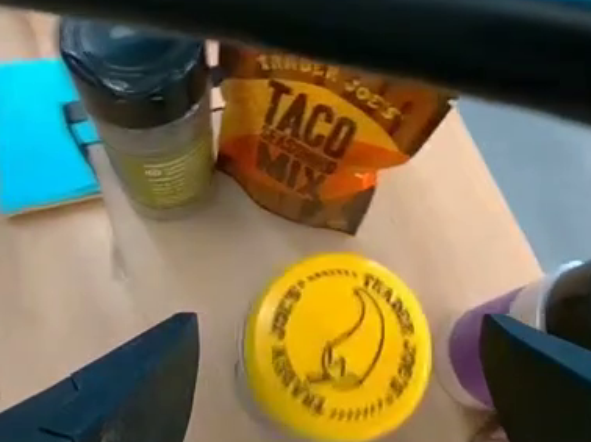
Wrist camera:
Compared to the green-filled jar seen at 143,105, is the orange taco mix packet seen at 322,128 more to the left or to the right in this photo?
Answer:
right
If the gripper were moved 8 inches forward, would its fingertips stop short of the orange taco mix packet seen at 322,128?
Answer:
no
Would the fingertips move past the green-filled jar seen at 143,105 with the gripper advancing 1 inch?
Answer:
no
